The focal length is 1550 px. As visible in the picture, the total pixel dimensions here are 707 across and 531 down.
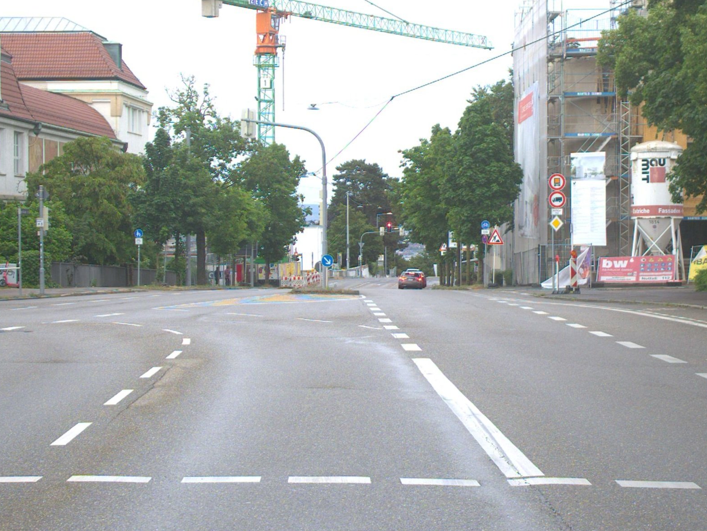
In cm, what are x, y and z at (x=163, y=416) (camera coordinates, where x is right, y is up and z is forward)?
(-166, -131, 1354)

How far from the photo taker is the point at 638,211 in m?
74.5

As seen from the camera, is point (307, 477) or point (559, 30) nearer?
point (307, 477)

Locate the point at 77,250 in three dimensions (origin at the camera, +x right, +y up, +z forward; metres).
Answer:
(-12.90, 0.68, 72.42)

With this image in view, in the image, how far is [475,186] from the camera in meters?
77.0

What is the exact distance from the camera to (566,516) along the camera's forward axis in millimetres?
8718

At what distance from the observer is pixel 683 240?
236 feet

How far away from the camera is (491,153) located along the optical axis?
2999 inches

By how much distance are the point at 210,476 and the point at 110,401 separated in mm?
4913

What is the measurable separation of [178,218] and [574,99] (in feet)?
68.8

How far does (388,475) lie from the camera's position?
10.1m

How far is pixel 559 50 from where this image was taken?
2971 inches

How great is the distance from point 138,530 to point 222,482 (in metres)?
1.83

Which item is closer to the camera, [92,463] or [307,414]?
[92,463]

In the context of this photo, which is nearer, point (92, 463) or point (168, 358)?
point (92, 463)

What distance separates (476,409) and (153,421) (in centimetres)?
308

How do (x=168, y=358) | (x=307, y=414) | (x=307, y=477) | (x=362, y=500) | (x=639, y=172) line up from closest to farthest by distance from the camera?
1. (x=362, y=500)
2. (x=307, y=477)
3. (x=307, y=414)
4. (x=168, y=358)
5. (x=639, y=172)

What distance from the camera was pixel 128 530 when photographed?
813 cm

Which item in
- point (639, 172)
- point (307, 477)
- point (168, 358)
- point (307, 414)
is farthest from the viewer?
point (639, 172)

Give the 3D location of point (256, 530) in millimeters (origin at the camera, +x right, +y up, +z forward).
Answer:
(-506, -1379, 8114)

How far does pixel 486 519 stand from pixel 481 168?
221 ft

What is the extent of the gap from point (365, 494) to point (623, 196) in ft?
224

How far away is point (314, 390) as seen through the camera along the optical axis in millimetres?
16109
